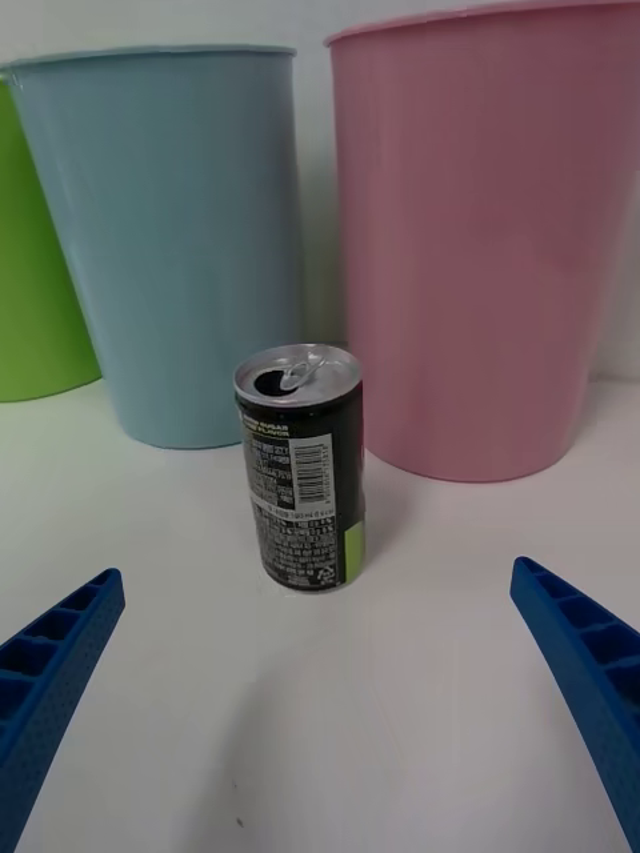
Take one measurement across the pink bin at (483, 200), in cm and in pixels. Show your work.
True span ≈ 21.9 cm
Edges: (483, 7), (512, 477)
Span in the image = sqrt((512 - 483)^2 + (477 - 7)^2) = 471 px
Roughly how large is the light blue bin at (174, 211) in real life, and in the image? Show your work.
True span ≈ 22.0 cm
Edges: (148, 48), (163, 445)
Span in the image = sqrt((163 - 148)^2 + (445 - 48)^2) = 397 px
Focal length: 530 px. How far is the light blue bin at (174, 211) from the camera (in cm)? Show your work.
Depth = focal length * true span / span in the image = 530 * 22.0 / 397 = 29.4 cm
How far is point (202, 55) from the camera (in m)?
0.240
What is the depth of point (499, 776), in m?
0.173
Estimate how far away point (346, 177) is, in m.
0.265
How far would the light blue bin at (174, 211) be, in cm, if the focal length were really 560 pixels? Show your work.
Depth = focal length * true span / span in the image = 560 * 22.0 / 397 = 31.0 cm
